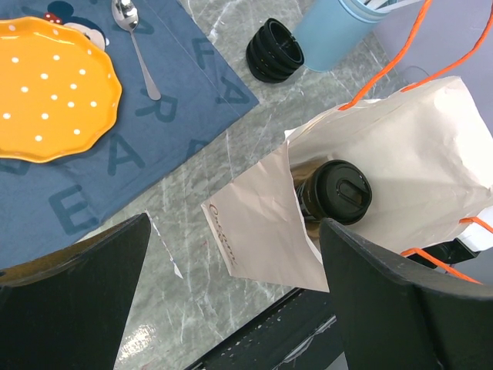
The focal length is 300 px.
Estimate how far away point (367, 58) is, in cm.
63.7
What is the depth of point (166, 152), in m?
0.44
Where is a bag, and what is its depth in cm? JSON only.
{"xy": [420, 142], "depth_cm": 33.5}
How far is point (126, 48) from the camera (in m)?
0.45
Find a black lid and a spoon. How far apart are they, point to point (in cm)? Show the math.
Black lid: at (343, 188), depth ~ 39.2 cm
Spoon: at (125, 15), depth ~ 44.5 cm
Offset in the image plane ~ 40.0 cm
Depth offset = 44.5 - 39.2 = 5.3 cm
Total distance = sqrt(offset in the image plane**2 + depth offset**2) = sqrt(40.0**2 + 5.3**2) = 40.3 cm
